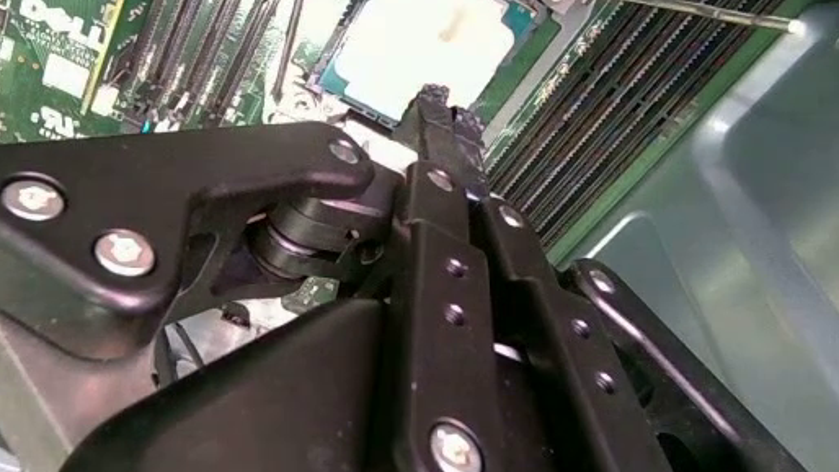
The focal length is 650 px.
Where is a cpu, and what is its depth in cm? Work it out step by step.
Location: (426, 40)
Edge pixels: (364, 9), (484, 88)
Apparent span = √((484 − 364)² + (88 − 9)²) = 144 px
Physical span ≈ 4.3 cm
Distance = focal length × physical span / apparent span = 650 × 4.3 / 144 = 19.4 cm
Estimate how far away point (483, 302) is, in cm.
8.8
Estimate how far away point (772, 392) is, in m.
0.148
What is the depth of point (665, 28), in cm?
19.0
